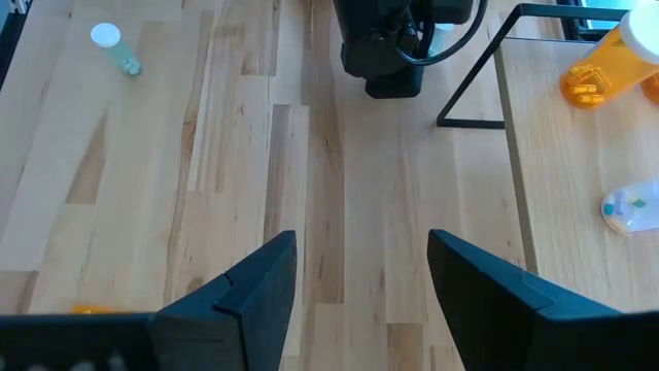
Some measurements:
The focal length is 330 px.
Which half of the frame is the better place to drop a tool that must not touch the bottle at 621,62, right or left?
Left
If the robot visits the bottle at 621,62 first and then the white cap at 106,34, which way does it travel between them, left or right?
Left
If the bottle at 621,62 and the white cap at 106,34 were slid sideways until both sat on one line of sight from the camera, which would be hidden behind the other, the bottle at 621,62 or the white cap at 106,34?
The white cap
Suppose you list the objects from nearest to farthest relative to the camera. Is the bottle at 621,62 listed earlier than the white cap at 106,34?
Yes
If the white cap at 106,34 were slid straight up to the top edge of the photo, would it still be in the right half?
No
